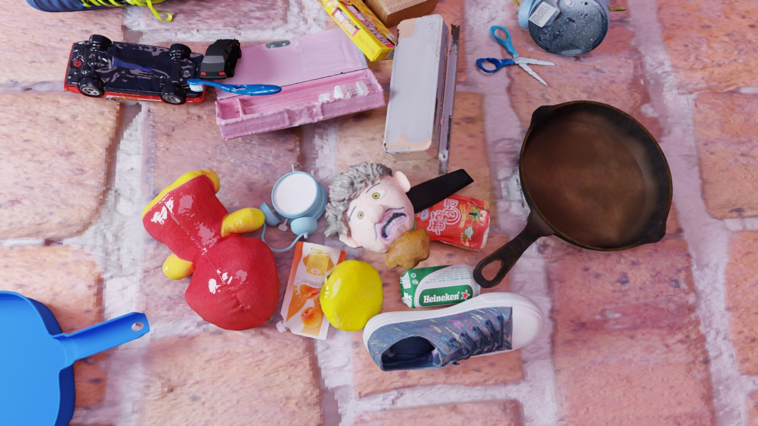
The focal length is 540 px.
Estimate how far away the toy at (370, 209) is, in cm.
71.0
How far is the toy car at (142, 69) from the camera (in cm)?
76.5
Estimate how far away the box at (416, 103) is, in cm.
77.7
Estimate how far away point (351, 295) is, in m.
0.692
